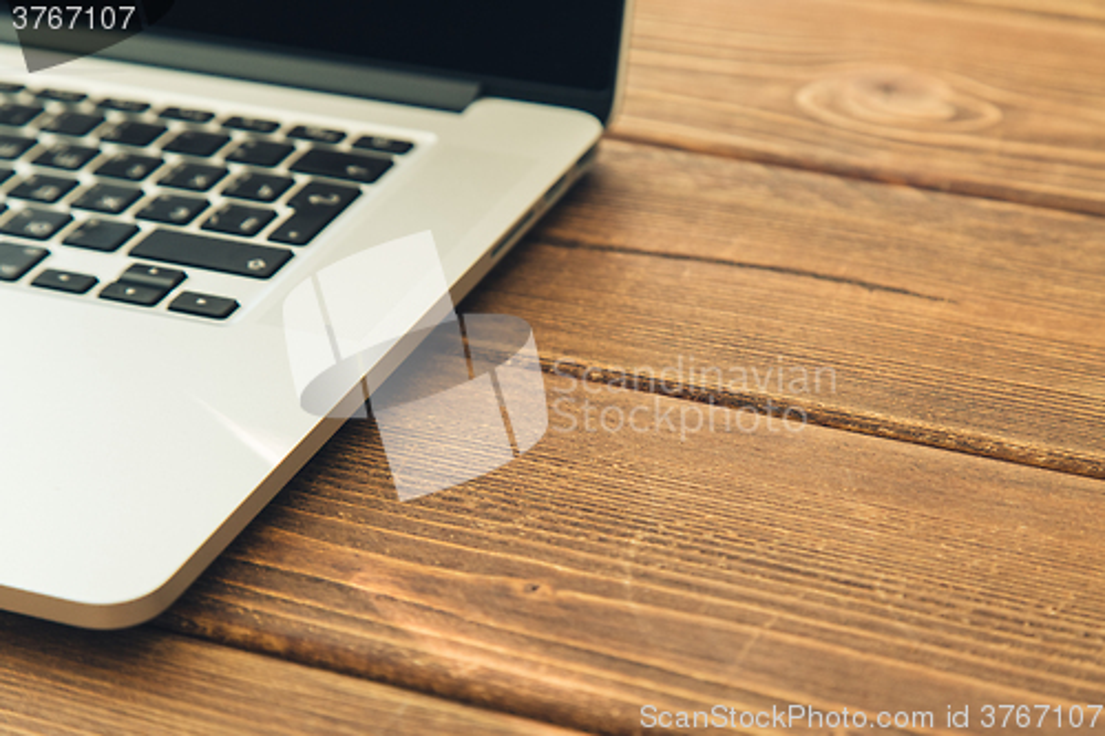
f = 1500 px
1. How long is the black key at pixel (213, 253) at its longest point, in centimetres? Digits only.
3.8
